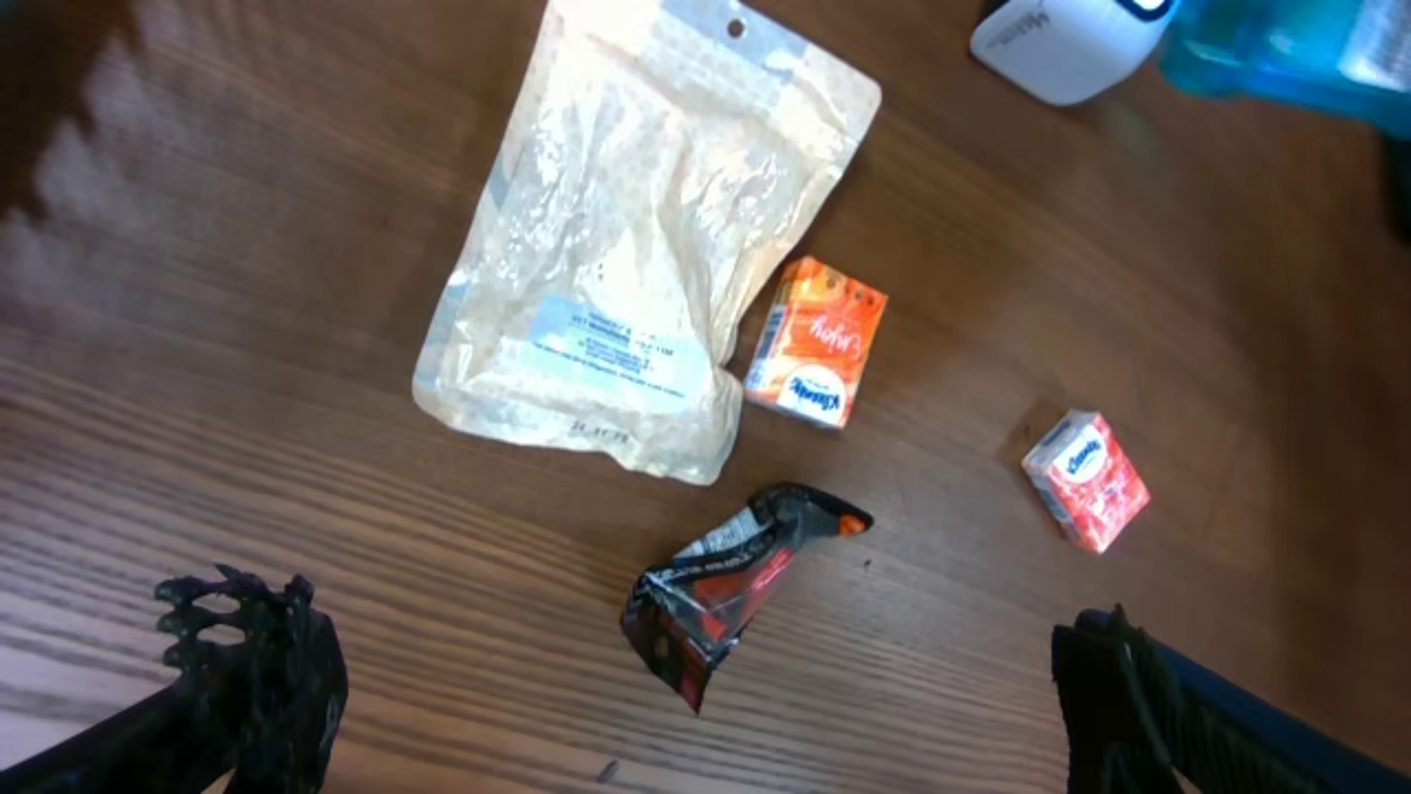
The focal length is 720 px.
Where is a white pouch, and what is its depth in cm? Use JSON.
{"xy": [629, 243], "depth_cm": 31.4}
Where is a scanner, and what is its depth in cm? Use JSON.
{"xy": [1068, 40], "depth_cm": 38.4}
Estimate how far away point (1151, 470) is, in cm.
49.1
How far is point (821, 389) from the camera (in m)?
0.355
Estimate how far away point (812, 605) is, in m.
0.392
